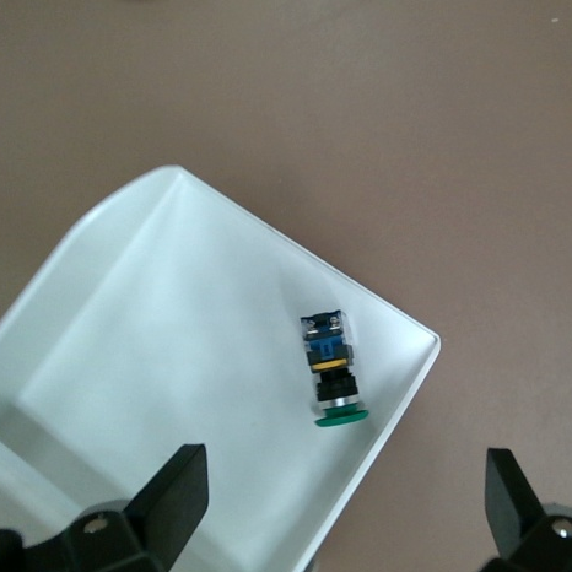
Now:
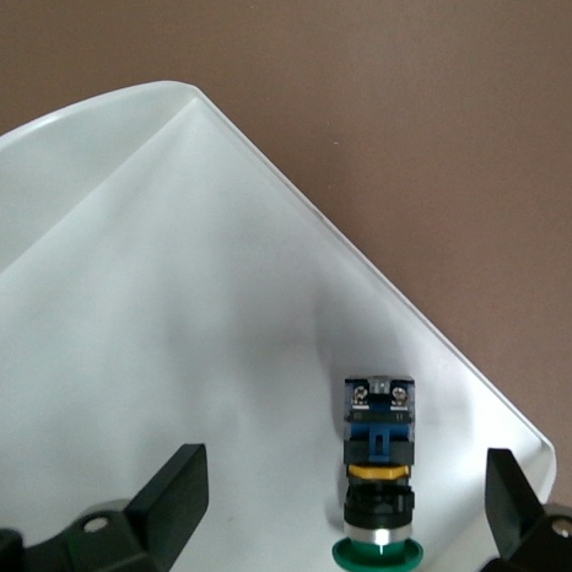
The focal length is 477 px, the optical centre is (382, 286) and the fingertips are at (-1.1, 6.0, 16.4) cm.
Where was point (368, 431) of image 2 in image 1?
[319, 344]
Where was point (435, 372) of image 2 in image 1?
[359, 306]
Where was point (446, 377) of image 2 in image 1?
[366, 308]
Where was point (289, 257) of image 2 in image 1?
[257, 259]
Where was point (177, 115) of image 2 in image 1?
[170, 189]
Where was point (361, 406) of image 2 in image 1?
[312, 331]
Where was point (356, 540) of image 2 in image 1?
[326, 408]
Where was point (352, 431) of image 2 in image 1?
[310, 345]
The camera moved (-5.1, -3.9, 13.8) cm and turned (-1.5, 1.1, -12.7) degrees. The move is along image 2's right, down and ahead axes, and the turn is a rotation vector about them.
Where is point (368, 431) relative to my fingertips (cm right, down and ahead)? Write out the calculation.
Same point in image 1: (319, 344)
Lens distortion: small
Without the rotation = (319, 344) rotated by (1.5, -1.1, 12.7) degrees = (300, 315)
Disparity in y = 315 - 431 = -116 px
Pixels from centre = 315 - 286 = 29 px
Depth = (focal length × move down - pixels from centre × move ahead) / disparity = (477 × (-3.9) - 29 × 13.8) / (-116) = (-1860.3 - 400.2) / (-116) = -2260.5 / (-116) = 19.5 cm
Right of the camera = (x - centre x) × depth / focal length = (368 - 382) × 19.5 / 477 = -0.6 cm
Down from the camera = (y - centre y) × depth / focal length = (431 - 286) × 19.5 / 477 = 5.9 cm
Offset = (right, down, depth) - fingertips = (-0.6, 5.9, 19.5) - (-1.1, 6.0, 16.4) = (0.5, -0.1, 3.1) cm
Would the fingertips close on that exact spot? no
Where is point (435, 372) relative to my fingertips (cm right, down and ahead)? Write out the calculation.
Same point in image 1: (359, 306)
Lens distortion: small
Without the rotation = (359, 306) rotated by (1.5, -1.1, 12.7) degrees = (347, 287)
Disparity in x = 347 - 435 = -88 px
Pixels from centre = 347 - 382 = -35 px
Depth = (focal length × move right - pixels from centre × move ahead) / disparity = (477 × (-5.1) - (-35) × 13.8) / (-88) = (-2432.7 - (-483)) / (-88) = -1949.7 / (-88) = 22.2 cm
Right of the camera = (x - centre x) × depth / focal length = (435 - 382) × 22.2 / 477 = 2.5 cm
Down from the camera = (y - centre y) × depth / focal length = (372 - 286) × 22.2 / 477 = 4.0 cm
Offset = (right, down, depth) - fingertips = (2.5, 4.0, 22.2) - (-1.1, 6.0, 16.4) = (3.6, -2.0, 5.8) cm
Would the fingertips close on that exact spot? no
